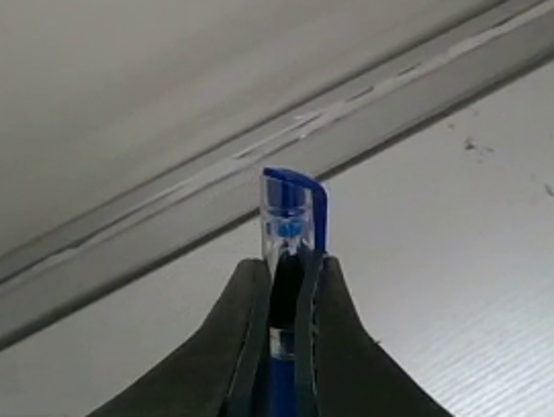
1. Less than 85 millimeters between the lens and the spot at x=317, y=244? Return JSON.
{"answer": false}
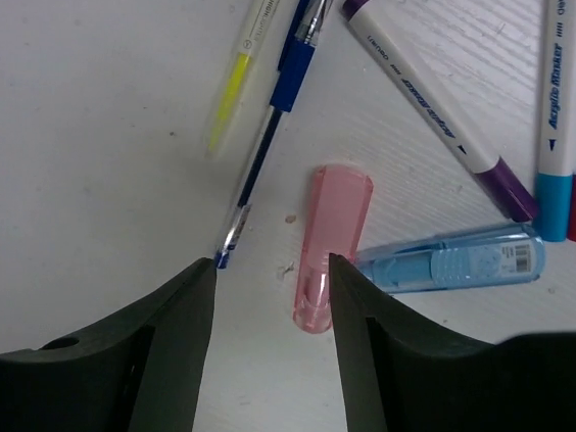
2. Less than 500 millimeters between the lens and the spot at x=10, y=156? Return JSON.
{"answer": true}
